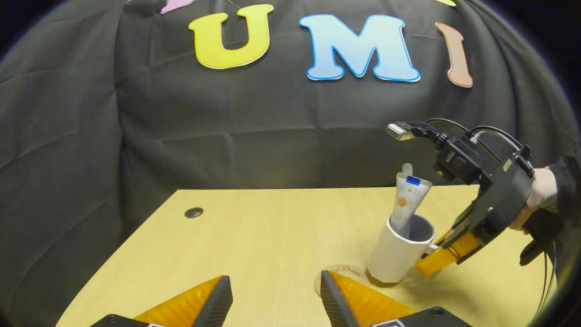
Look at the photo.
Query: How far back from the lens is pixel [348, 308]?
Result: Roughly 0.084 m.
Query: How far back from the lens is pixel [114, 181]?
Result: Roughly 0.725 m.
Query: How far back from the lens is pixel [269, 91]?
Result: Roughly 0.665 m.
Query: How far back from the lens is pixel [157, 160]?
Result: Roughly 0.781 m.
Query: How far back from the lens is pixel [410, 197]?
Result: Roughly 0.276 m.
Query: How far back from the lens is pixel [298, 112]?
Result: Roughly 0.680 m.
